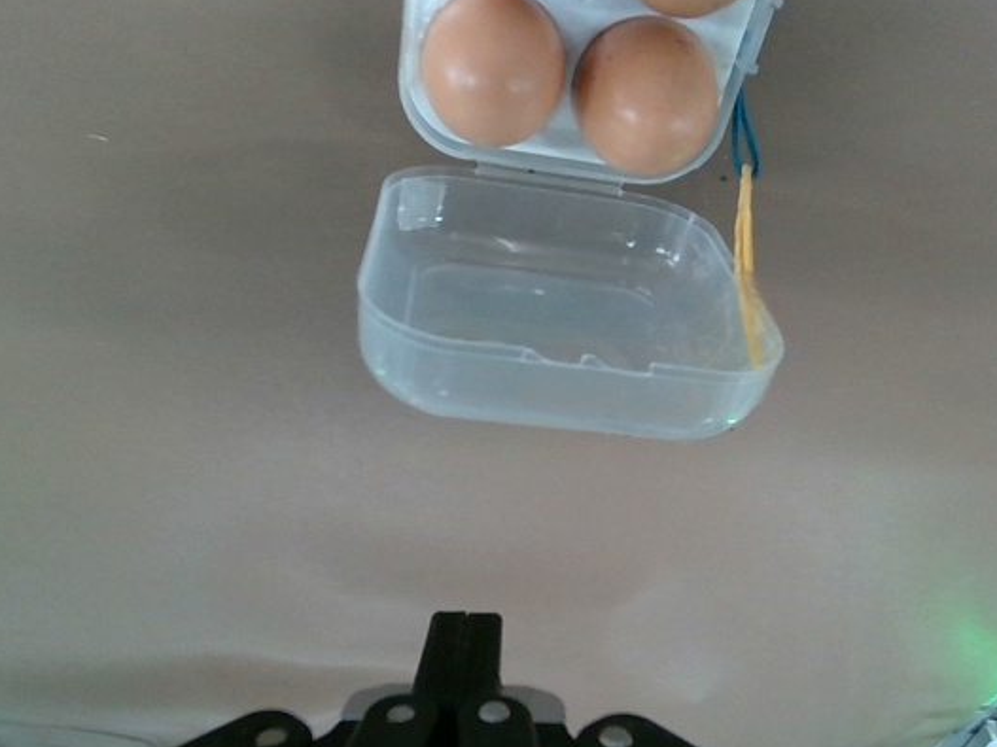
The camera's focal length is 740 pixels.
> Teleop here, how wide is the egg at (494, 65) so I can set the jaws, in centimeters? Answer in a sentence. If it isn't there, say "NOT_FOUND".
The real width of the egg at (494, 65) is roughly 4.2 centimetres.
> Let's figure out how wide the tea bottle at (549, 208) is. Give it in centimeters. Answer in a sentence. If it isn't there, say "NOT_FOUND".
NOT_FOUND
